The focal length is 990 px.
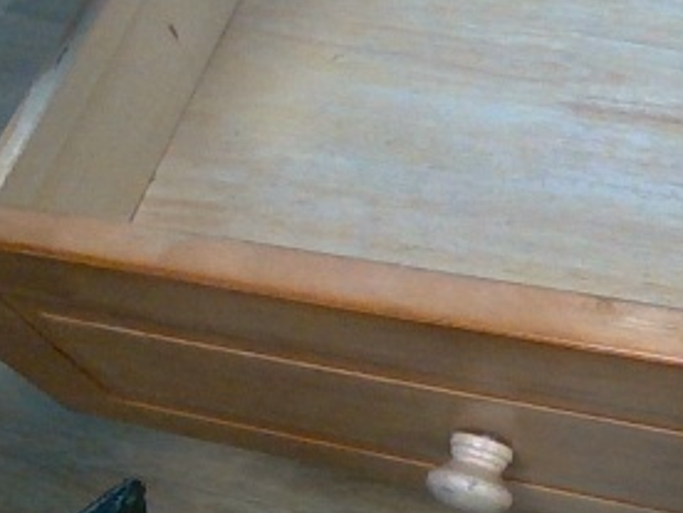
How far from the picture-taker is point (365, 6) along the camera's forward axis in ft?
1.383

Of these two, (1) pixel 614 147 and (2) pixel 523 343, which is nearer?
(2) pixel 523 343

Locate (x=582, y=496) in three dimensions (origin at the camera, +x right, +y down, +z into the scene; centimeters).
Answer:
(7.7, 7.7, 30.6)

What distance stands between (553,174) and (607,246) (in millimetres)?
37

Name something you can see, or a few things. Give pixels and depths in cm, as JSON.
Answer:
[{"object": "drawer", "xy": [602, 152], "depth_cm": 36.0}, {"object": "round knob", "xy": [471, 472], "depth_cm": 27.1}]

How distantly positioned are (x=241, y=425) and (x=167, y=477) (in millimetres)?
338

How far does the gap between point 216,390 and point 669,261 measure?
15.9cm

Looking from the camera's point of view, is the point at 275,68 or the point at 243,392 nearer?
the point at 243,392

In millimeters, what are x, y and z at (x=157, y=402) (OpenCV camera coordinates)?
(-67, 54, 369)

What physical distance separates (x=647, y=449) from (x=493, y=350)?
2.24 inches

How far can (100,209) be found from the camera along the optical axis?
0.369 m

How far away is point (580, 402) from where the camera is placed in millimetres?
236

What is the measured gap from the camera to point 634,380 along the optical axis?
216 millimetres

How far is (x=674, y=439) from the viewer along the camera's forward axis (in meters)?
0.237

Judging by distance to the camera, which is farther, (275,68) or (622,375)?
(275,68)

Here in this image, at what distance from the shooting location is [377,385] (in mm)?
271

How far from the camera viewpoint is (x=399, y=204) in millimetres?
368

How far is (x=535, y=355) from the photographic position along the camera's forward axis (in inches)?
8.70
